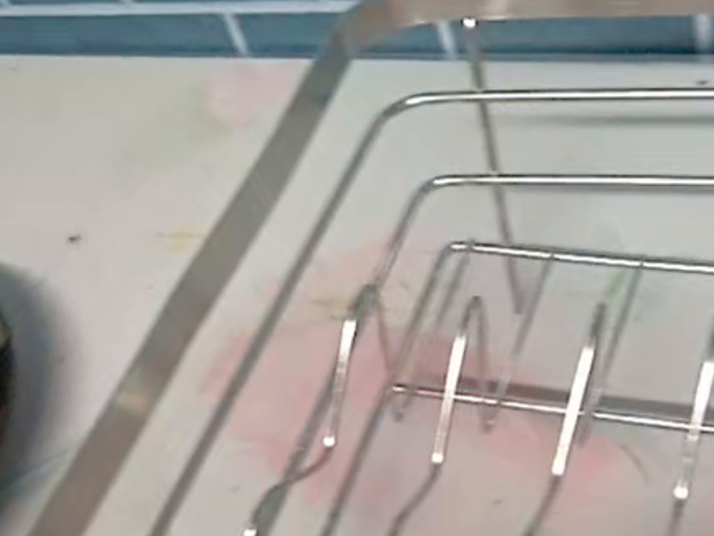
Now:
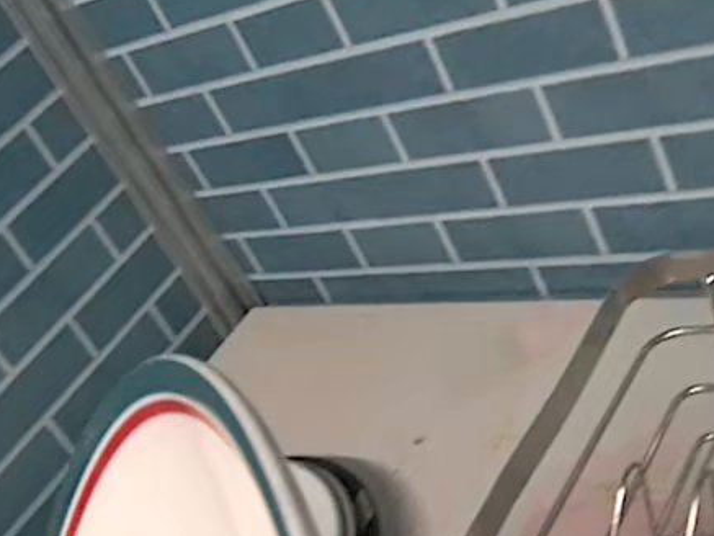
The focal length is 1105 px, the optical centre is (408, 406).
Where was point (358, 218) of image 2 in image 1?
out of view
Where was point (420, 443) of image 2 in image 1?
[76, 242]
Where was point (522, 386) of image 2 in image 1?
[210, 167]
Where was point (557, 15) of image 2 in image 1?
out of view
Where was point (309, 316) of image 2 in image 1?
out of view
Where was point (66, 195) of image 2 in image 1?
out of view
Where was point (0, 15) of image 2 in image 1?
out of view
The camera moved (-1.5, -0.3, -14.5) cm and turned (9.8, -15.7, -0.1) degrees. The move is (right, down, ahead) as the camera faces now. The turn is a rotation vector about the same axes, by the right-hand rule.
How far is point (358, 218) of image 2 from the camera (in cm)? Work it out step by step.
In image 1: out of view, so can't triangulate
Depth by eye ≈ 82.5 cm
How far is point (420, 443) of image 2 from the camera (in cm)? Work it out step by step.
In image 1: (76, 242)
Lens distortion: small, but non-square pixels can throw off triangulation
Depth by eye ≈ 68.2 cm
